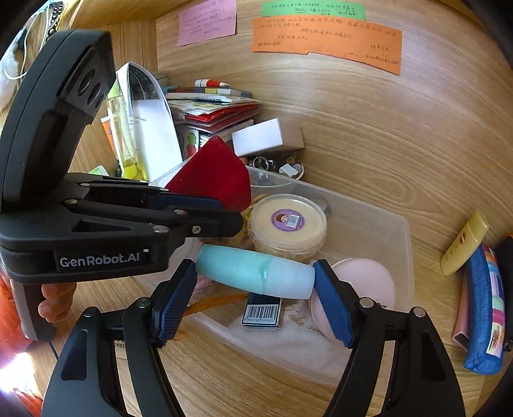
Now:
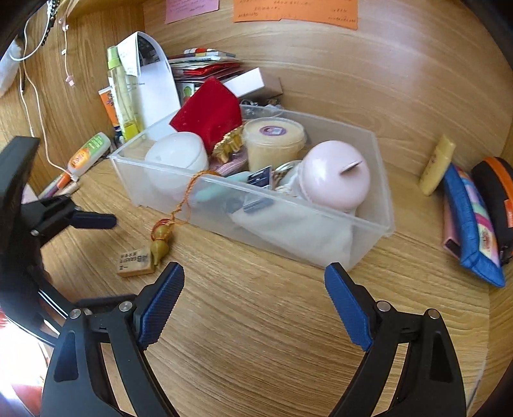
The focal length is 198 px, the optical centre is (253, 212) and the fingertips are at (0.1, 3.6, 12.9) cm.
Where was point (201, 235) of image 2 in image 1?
[193, 333]
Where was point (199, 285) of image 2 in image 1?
[188, 386]
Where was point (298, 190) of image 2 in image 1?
[308, 313]
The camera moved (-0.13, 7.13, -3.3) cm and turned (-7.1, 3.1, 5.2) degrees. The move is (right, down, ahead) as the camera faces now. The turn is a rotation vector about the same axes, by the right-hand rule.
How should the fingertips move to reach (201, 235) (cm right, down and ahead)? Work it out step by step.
Same point in image 1: (193, 333)
Lens distortion: too large to triangulate
Depth by eye: about 19.4 cm
Right of the camera: about -5.3 cm
Down from the camera: about 2.3 cm
Offset = (right, down, depth) - fingertips = (-5.3, 2.3, 19.4) - (0.1, 3.6, 12.9) = (-5.4, -1.3, 6.5) cm
Between the fingers? no
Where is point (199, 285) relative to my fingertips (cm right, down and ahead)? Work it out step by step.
Same point in image 1: (188, 386)
Lens distortion: too large to triangulate
Depth by eye: about 15.7 cm
Right of the camera: about -4.6 cm
Down from the camera: about 6.2 cm
Offset = (right, down, depth) - fingertips = (-4.6, 6.2, 15.7) - (0.1, 3.6, 12.9) = (-4.7, 2.6, 2.8) cm
Between the fingers? no
